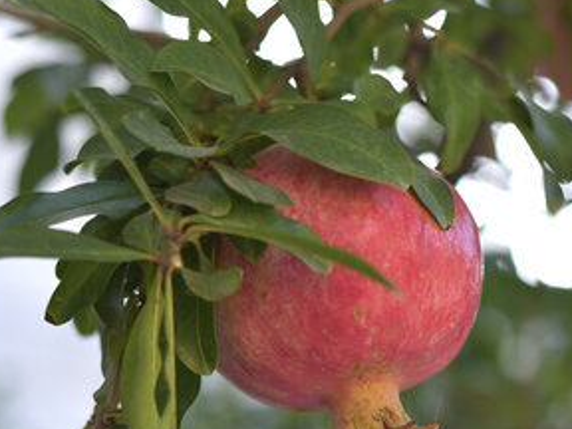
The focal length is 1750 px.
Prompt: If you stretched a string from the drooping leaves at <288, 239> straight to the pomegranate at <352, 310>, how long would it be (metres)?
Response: 0.04 metres

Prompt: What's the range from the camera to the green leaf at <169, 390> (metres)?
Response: 0.49 metres

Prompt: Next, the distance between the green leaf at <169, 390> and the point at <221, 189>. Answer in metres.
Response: 0.06 metres

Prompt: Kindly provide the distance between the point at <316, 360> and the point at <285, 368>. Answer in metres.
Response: 0.01 metres

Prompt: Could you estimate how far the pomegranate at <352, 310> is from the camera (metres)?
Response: 0.50 metres

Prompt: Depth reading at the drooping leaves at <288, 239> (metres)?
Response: 0.47 metres

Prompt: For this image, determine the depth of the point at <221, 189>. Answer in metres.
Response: 0.50 metres

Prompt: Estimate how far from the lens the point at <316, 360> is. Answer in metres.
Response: 0.51 metres

